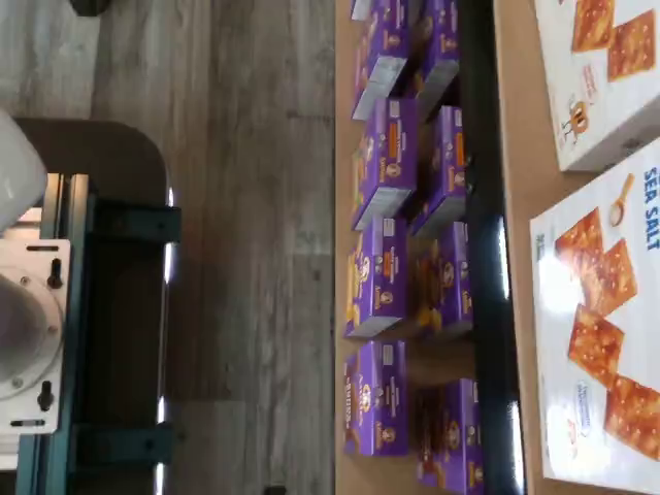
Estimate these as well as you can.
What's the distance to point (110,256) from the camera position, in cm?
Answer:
70.8 cm
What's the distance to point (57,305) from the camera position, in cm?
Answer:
61.2 cm
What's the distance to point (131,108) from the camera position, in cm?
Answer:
112.1 cm
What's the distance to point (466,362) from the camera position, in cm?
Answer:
101.9 cm
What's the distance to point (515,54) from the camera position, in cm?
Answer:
39.4 cm
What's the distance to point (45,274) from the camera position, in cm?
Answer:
62.3 cm
